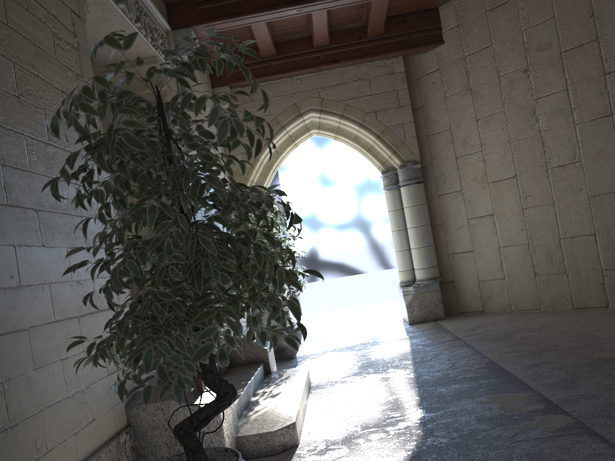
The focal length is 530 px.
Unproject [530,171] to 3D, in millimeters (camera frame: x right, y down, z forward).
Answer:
(2176, -821, 5203)

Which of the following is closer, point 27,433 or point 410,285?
point 27,433

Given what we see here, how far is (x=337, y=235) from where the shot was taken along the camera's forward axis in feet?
25.5

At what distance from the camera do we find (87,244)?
2265 mm

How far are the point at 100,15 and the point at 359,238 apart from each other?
5131 millimetres

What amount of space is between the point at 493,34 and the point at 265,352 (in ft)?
12.8

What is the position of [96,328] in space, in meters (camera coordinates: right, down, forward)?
(-0.88, 0.30, 2.22)

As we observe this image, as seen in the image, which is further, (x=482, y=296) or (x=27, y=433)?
(x=482, y=296)

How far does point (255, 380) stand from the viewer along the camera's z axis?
3465mm

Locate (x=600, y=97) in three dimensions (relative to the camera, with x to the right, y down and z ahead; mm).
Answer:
(2572, -1386, 4674)

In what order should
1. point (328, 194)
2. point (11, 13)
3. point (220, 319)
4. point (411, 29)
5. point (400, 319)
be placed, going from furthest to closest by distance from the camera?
1. point (328, 194)
2. point (400, 319)
3. point (411, 29)
4. point (11, 13)
5. point (220, 319)

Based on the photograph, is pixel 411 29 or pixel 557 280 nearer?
pixel 557 280

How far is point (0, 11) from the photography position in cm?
190

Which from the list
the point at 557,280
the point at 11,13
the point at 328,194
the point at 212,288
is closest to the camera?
the point at 212,288

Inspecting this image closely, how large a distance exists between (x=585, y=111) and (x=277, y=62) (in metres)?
3.12

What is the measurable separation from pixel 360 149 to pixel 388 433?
13.5 ft

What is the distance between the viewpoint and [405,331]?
5459mm

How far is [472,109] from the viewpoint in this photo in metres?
5.57

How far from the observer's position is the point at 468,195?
5.72 meters

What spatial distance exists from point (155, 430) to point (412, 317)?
155 inches

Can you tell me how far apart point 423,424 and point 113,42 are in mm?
2123

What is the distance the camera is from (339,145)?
7.78 metres

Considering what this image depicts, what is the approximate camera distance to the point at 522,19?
5.09 meters
